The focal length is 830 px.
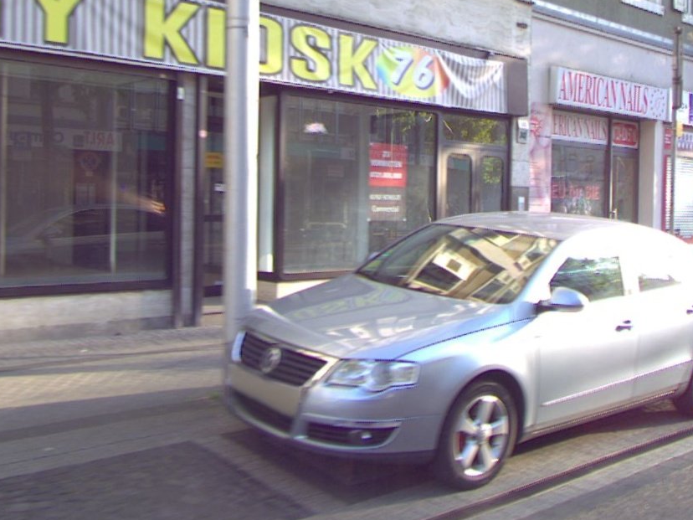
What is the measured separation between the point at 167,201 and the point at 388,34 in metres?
3.79

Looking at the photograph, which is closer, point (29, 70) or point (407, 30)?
point (29, 70)

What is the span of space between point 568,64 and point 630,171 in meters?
3.70

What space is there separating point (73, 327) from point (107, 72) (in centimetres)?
272

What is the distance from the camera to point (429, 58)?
1114 cm

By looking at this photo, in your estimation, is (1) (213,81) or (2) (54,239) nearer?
(1) (213,81)

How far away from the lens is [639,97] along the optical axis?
1520cm

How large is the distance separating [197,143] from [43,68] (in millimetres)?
6763

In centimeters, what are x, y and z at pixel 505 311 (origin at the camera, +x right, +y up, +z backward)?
(93, -29, -494)

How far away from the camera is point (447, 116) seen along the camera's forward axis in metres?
13.5

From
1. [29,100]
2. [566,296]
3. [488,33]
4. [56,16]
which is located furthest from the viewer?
[29,100]

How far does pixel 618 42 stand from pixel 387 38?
20.7 ft

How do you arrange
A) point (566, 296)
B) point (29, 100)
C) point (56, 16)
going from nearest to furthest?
point (566, 296)
point (56, 16)
point (29, 100)

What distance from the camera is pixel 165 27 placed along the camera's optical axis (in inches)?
332

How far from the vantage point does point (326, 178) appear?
13002 mm

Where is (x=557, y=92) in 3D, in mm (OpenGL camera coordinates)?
(3457, 2642, -13607)

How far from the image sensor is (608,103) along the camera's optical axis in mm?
14582

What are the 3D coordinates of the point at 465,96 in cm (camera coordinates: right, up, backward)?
(167, 221, -1162)

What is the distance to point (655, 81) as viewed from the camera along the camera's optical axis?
50.9 feet

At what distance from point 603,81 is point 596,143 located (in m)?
1.22

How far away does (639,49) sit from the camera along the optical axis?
15469 millimetres

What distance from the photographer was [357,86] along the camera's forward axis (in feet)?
33.6

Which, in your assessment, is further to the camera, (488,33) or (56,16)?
(488,33)
